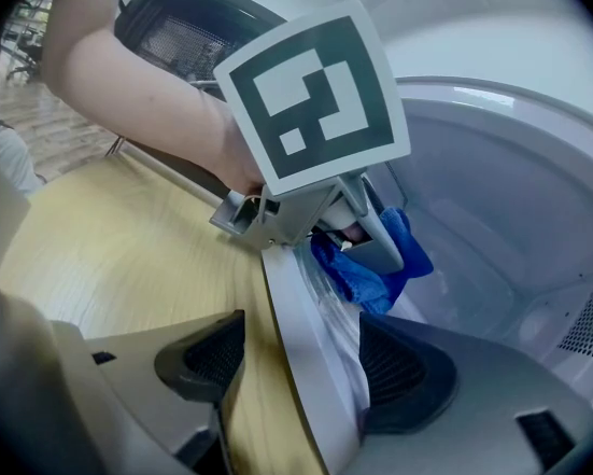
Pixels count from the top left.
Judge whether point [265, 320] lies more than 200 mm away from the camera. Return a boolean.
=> false
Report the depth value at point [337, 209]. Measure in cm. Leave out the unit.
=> 11.1
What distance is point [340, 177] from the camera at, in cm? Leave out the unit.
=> 7.9
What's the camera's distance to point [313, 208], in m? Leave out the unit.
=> 0.096
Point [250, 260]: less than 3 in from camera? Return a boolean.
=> false
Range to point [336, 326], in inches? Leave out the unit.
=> 4.3
